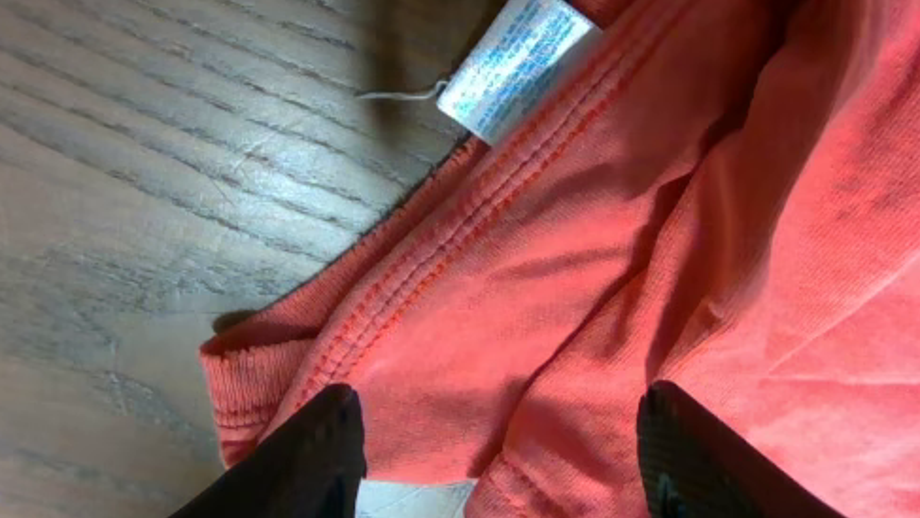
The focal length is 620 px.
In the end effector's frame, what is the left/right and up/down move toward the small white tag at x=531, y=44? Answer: 1 cm to the right; 5 cm up
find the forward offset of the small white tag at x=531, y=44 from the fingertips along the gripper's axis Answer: 5 cm
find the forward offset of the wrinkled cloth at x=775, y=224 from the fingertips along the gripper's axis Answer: 4 cm
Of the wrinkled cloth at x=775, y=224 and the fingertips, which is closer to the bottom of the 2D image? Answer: the fingertips
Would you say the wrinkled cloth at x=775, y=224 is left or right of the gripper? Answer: right
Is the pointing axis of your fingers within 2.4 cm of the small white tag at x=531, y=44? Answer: no
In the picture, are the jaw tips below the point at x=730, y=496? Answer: no
